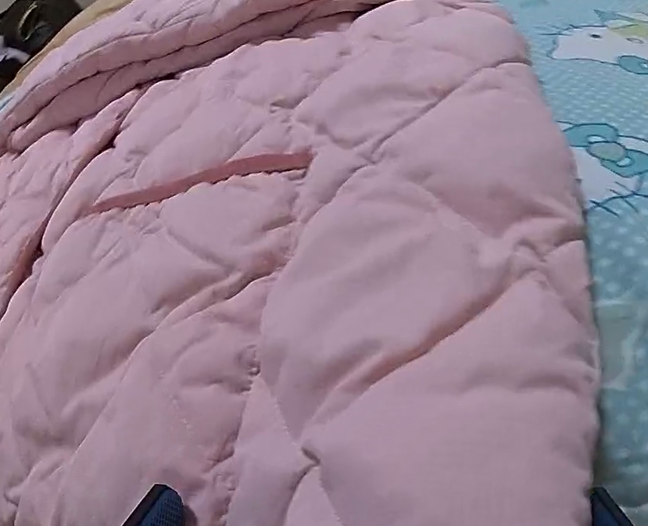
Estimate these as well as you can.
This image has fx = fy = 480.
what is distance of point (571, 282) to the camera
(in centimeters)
11.3 cm
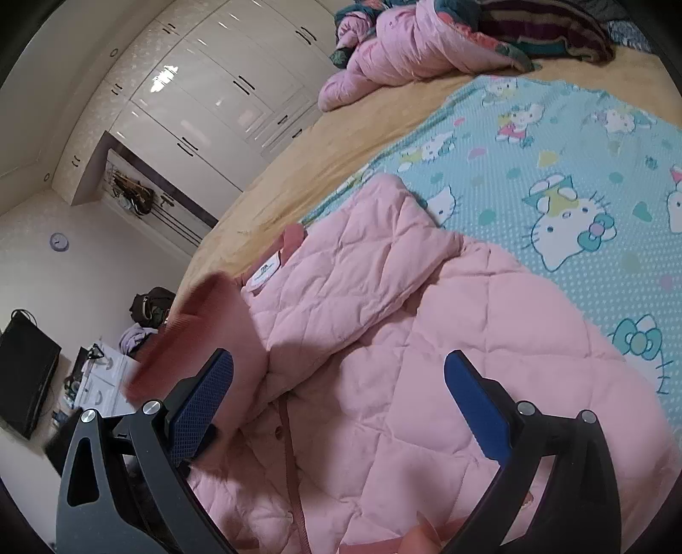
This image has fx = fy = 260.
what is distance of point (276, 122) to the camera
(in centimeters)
212.4 cm
